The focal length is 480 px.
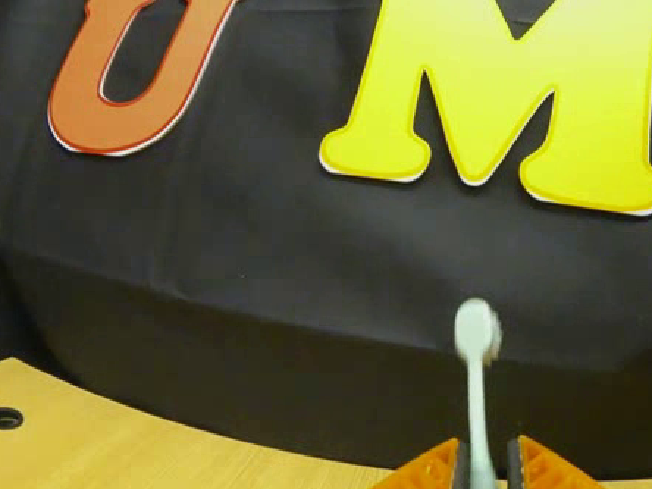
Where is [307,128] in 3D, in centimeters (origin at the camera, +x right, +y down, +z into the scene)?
(-2.4, -13.2, 47.2)

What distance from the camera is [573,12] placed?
1.283 feet

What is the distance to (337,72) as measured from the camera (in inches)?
18.46

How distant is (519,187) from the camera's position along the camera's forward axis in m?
0.42

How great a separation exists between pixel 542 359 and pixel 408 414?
15.5 cm

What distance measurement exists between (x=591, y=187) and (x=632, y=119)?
0.09 metres

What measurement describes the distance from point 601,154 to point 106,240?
55.2cm

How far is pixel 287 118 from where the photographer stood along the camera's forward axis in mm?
475

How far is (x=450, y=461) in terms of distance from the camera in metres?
0.12

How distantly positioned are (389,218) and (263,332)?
0.616 ft

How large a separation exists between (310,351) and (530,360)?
0.22m

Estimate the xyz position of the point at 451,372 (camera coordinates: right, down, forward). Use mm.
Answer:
(120, 146, 443)

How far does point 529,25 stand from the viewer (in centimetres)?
40.6

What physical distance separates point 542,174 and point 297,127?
25.2cm

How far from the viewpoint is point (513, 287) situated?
417mm

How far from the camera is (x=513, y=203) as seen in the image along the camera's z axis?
16.50 inches

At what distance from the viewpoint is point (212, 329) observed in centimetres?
50.4

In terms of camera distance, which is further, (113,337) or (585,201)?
(113,337)

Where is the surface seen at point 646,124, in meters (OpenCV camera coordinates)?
(0.305, -0.143, 0.370)

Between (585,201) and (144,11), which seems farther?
(144,11)
